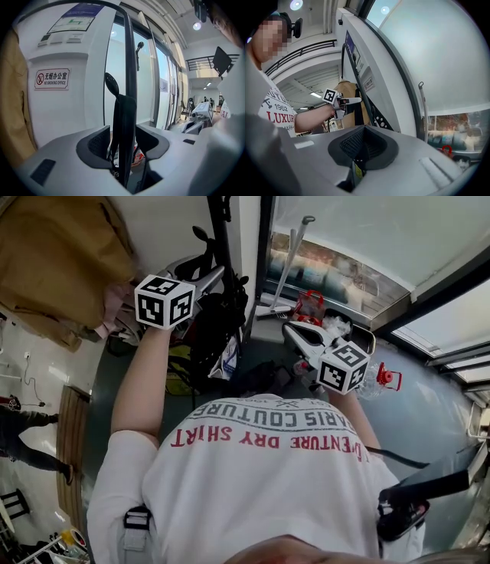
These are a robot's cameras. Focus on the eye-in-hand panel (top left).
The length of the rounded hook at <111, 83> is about 49 mm.
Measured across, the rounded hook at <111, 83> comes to 18 mm.
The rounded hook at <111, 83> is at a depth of 94 mm.
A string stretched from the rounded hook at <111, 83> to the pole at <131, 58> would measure 70 mm.
